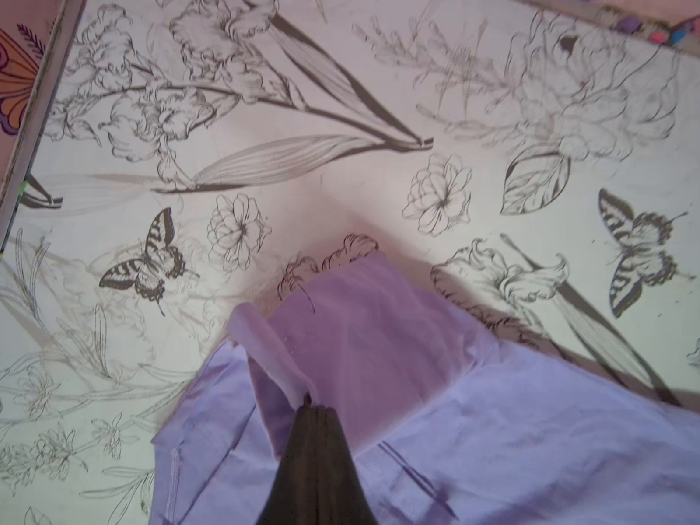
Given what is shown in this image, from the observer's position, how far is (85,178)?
0.24 metres

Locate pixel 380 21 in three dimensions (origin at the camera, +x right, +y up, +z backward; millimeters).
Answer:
(25, 192, -252)

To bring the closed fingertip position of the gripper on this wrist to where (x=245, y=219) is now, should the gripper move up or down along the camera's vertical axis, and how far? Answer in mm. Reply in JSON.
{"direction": "up", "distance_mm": 84}

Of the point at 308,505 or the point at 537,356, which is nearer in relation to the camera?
the point at 308,505

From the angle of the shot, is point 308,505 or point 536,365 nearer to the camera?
point 308,505

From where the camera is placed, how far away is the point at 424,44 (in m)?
0.25

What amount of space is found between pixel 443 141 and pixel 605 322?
19.0 centimetres

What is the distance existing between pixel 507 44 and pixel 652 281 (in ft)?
0.70

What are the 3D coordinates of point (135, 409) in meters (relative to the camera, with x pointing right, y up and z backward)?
(-0.191, -0.123, -0.245)

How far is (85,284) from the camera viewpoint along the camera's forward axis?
241mm

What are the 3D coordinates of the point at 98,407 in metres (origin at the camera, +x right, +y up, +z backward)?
(-0.226, -0.122, -0.243)

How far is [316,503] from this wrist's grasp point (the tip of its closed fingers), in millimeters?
34

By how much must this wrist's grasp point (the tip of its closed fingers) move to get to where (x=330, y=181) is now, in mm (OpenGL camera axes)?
(-8, 114, -156)

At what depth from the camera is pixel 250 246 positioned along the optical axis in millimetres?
249

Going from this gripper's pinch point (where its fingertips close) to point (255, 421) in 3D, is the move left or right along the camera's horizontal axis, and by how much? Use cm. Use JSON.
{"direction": "left", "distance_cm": 7.2}

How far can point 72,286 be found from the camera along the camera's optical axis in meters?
0.24

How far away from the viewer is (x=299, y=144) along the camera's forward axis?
250mm

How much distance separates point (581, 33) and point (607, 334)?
9.05 inches

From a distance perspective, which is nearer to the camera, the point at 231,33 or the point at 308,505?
the point at 308,505

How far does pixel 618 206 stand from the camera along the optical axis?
263 mm

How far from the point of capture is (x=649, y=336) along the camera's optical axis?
0.27 m

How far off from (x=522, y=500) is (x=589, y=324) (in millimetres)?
142

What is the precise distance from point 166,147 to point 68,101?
102 mm

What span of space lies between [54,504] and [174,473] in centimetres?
11.7

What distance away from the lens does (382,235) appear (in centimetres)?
25.4
